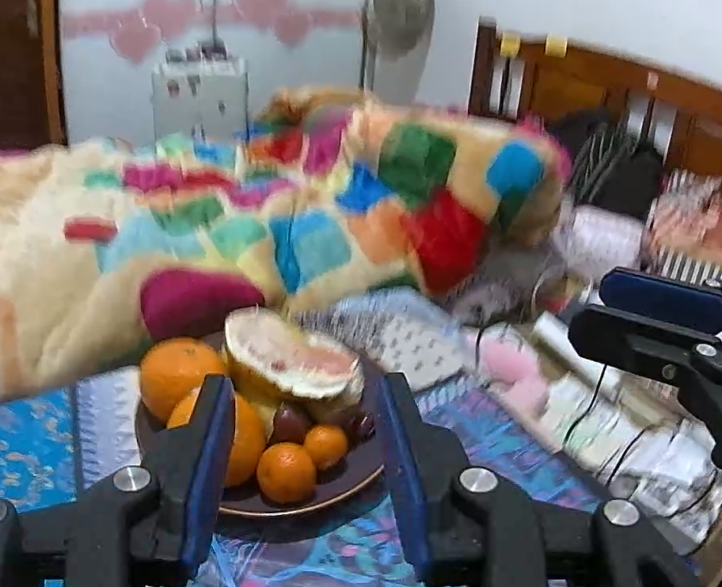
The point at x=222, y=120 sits 1668 mm from the camera.
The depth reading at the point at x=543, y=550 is 62 mm.
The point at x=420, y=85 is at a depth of 2021 mm.
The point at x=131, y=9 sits 1595 mm from the camera.
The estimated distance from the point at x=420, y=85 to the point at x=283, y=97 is 1091 mm.
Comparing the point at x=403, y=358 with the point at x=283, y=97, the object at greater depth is the point at x=283, y=97.
